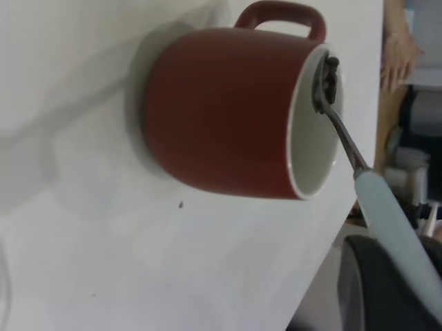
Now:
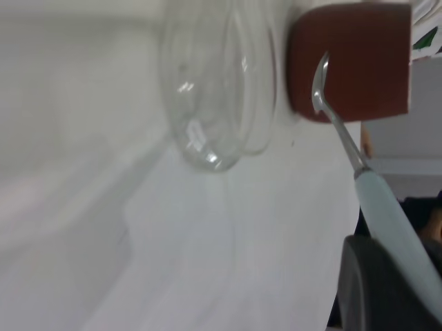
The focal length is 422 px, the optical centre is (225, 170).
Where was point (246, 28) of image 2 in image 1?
out of view
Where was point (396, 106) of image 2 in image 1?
[283, 197]
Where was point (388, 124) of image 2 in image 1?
out of view
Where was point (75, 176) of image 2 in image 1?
out of view
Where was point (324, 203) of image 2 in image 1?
[277, 213]
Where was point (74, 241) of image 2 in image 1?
out of view
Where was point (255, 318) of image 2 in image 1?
out of view
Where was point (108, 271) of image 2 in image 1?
out of view
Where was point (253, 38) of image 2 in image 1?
[18, 151]
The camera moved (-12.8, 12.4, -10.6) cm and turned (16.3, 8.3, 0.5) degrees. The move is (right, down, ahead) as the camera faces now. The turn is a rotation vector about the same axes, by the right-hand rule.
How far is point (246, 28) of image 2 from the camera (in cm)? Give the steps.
Same point in image 1: out of view, so can't triangulate
Depth ≈ 25.4 cm
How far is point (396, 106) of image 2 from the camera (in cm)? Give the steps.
Same point in image 1: (283, 197)
Lens distortion: small
With the camera's turn undone = (283, 197) rotated by (-16.3, -8.3, -0.5) degrees = (224, 322)
Disparity in y = 322 − 106 = 216 px
Pixels from centre = 322 − 170 = 152 px
Depth = (focal length × move down − pixels from centre × move ahead) ÷ disparity = (422 × 12.4 − 152 × (-10.6)) ÷ 216 = (5232.8 − (-1611.2)) ÷ 216 = 6844 ÷ 216 = 31.7 cm
